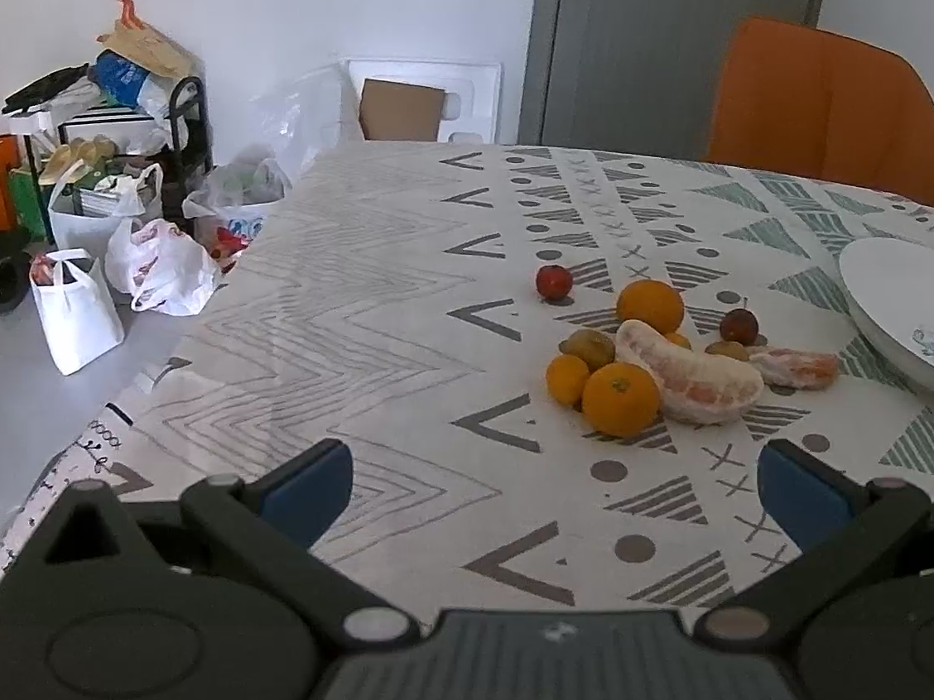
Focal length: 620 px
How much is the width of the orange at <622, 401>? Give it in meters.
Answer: ~0.039 m
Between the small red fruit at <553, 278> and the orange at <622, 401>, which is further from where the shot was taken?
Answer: the small red fruit
